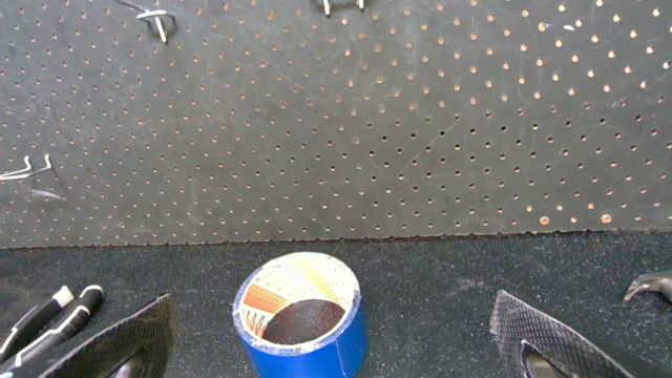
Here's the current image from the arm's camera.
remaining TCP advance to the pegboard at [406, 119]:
22.3 cm
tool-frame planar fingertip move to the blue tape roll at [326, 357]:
0.6 cm to the left, 11.2 cm down
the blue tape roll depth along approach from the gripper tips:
6.2 cm
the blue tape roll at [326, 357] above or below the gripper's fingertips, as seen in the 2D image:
below
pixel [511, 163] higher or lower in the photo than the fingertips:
higher
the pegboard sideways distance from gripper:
5.9 cm to the right
